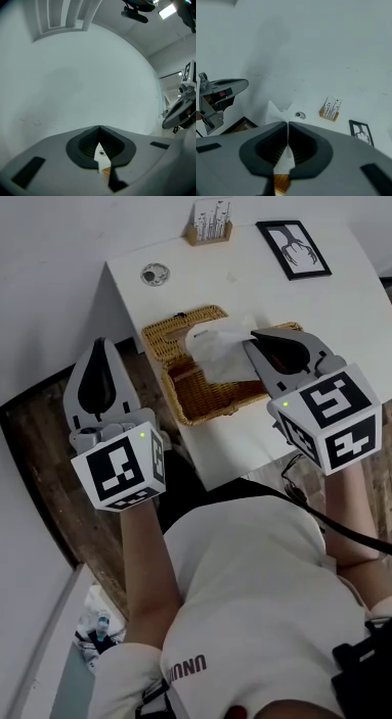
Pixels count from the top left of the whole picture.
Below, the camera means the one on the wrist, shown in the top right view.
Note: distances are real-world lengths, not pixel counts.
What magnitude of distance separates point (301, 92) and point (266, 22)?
49.9cm

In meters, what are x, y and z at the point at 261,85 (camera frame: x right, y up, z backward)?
(-0.265, 0.092, -0.581)

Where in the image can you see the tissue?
(285, 161)

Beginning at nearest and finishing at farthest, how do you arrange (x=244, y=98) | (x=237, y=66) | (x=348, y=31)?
(x=348, y=31) → (x=237, y=66) → (x=244, y=98)

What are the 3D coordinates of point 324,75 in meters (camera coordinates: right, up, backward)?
(0.163, 0.114, -0.376)

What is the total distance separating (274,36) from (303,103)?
1.519 feet

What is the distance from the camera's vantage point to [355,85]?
338 mm

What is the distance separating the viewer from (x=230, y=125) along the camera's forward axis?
0.84m

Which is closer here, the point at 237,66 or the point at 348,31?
the point at 348,31

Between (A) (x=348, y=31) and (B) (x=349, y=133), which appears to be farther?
(B) (x=349, y=133)

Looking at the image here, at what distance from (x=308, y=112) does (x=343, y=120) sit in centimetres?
24.4

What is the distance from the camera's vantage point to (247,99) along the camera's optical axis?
769 mm

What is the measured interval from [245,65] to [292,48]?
45.3 cm

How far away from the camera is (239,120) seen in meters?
0.95

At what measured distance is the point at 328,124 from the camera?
43.3 cm

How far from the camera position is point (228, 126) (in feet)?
2.68

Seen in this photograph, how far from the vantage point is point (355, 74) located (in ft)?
1.02

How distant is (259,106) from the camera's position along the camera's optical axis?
28.59 inches
